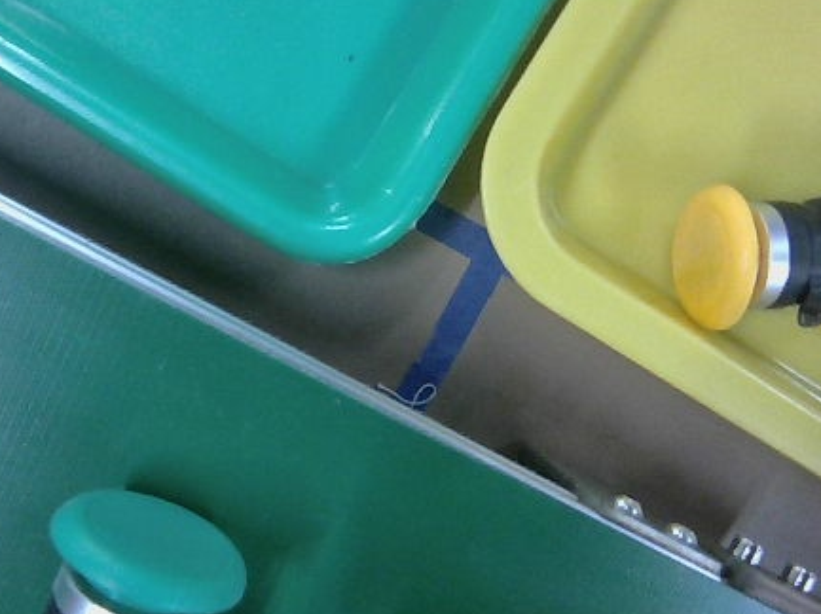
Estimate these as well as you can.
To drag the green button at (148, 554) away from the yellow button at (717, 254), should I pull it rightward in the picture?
no
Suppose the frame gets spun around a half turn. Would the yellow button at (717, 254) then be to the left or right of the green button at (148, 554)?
left
